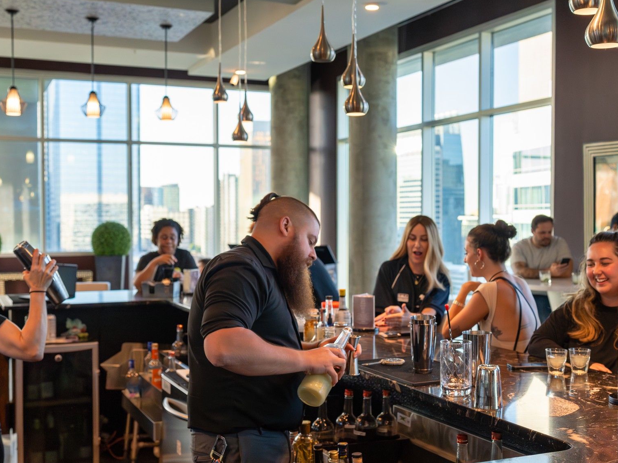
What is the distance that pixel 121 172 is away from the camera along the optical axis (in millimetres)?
11988

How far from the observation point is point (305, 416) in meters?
3.25

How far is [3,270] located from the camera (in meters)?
11.0

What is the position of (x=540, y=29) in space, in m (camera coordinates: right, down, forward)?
(2.52, -2.20, 8.01)

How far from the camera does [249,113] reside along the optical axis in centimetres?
573

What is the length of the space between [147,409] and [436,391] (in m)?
2.64

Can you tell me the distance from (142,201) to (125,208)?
0.29 metres

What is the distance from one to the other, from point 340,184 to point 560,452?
32.5ft

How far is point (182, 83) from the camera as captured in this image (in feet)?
40.0

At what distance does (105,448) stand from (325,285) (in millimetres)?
1989

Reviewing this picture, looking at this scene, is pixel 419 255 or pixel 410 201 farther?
pixel 410 201

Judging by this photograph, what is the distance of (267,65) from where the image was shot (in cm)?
1020

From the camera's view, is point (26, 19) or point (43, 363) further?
point (26, 19)

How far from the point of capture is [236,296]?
207 centimetres

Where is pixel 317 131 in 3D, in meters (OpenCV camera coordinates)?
(0.14, -1.61, 11.87)

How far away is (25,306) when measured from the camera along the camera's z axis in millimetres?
4873

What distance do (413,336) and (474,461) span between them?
48cm

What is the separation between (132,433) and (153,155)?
743 centimetres

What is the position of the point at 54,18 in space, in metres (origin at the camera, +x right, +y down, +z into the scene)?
(-2.73, -2.29, 8.03)

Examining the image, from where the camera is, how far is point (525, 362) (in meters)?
2.84

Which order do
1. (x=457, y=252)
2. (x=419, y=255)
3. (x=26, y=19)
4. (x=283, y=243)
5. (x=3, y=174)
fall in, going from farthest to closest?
(x=3, y=174), (x=457, y=252), (x=26, y=19), (x=419, y=255), (x=283, y=243)

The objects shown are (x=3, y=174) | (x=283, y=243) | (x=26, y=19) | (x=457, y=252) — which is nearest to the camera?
(x=283, y=243)

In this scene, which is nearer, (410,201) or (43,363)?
(43,363)
